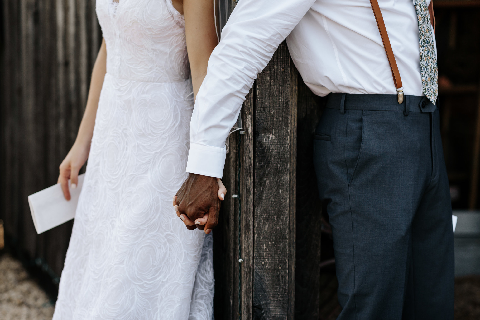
Prompt: What is the longest dimension of the white folded paper at x=54, y=206? A rough figure will do. Write numbers in words.
Response: Twenty-two centimetres

Prompt: What is the longest dimension of the trouser pocket at x=352, y=141? A rough figure will do. Write numbers in words.
Response: Twenty centimetres

Prompt: How wide do my fingers need to spread to hold the white shirt cuff at x=206, y=160? A rough figure will do. Write numbers in words.
Response: Nine centimetres

Prompt: What's the camera's distance to the white shirt cuff at x=206, y=160? A rough figure will do. Write numbers in words.
Response: One hundred forty-four centimetres

Prompt: Estimate how far from the lens the white folded paper at x=54, y=206 is. A rough figure will do. Write numbers in words.
Response: One hundred eighty-three centimetres

